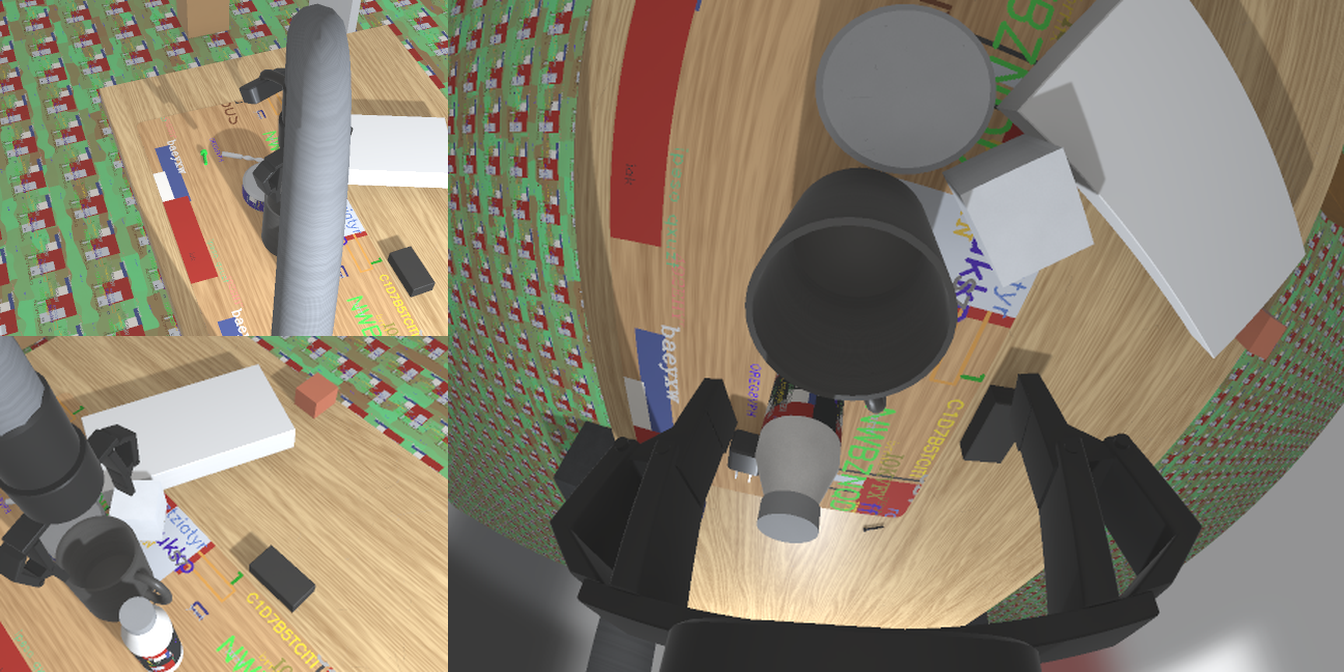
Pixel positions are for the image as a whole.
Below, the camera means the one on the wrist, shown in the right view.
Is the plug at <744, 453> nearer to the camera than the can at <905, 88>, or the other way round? Between the can at <905, 88> and the plug at <744, 453>, the one closer to the camera is the can.
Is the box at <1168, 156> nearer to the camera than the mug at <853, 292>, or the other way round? Between the mug at <853, 292> and the box at <1168, 156>, the one closer to the camera is the box.
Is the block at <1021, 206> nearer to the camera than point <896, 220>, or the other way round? Between point <896, 220> and the block at <1021, 206>, the one closer to the camera is point <896, 220>.
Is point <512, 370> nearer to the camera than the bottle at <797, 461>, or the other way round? Between the bottle at <797, 461> and point <512, 370>, the one closer to the camera is the bottle at <797, 461>.
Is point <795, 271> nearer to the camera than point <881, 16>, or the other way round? Between point <881, 16> and point <795, 271>, the one closer to the camera is point <881, 16>.
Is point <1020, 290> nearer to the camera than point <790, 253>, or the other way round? Between point <790, 253> and point <1020, 290>, the one closer to the camera is point <790, 253>.
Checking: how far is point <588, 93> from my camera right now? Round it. The camera sees point <588, 93> at a depth of 17 centimeters.
